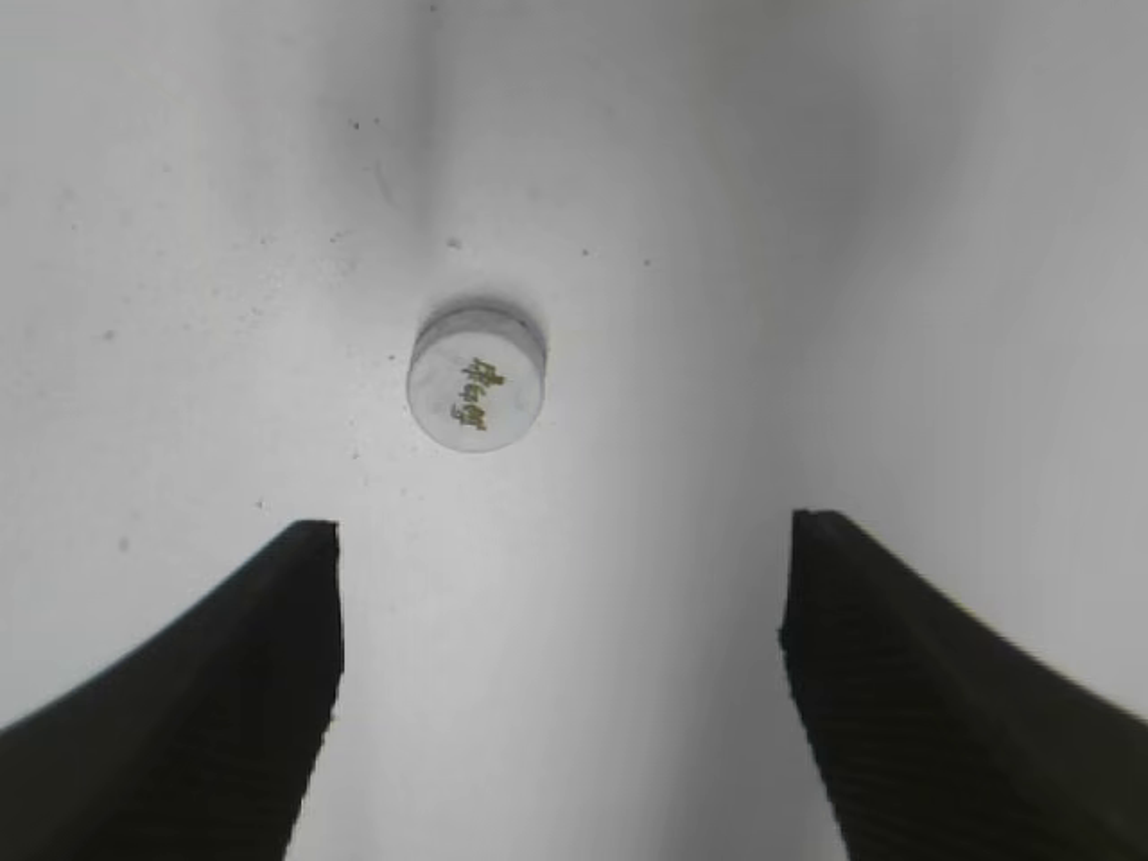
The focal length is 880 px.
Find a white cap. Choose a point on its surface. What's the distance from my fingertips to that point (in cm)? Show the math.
Where the fingertips would meet: at (569, 582), depth ≈ 12.1 cm
White cap: at (476, 381), depth ≈ 18.1 cm
Ahead = object depth - fingertip depth = 18.1 - 12.1 = 6.0 cm
Right of the fingertips ≈ -2.0 cm
Down from the fingertips ≈ -2.9 cm
Straight-line distance = sqrt(ahead^2 + right^2 + down^2) = sqrt(6.0^2 + (-2.0)^2 + (-2.9)^2) = 7.0 cm
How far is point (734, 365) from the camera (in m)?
0.195
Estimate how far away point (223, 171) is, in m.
0.173
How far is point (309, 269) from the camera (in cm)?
18.2
